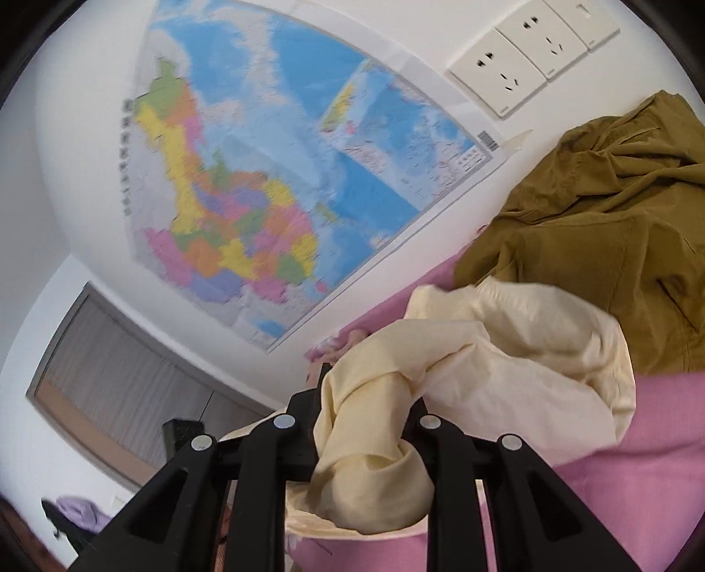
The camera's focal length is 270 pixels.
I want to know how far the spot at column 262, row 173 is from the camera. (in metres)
approx. 0.400 m
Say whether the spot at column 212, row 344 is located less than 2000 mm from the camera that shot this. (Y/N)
Y
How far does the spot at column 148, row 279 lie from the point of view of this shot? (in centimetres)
approx. 84.6 cm
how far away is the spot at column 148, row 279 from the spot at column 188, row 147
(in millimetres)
approx. 709 mm
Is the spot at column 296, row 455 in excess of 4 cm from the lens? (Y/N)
Y
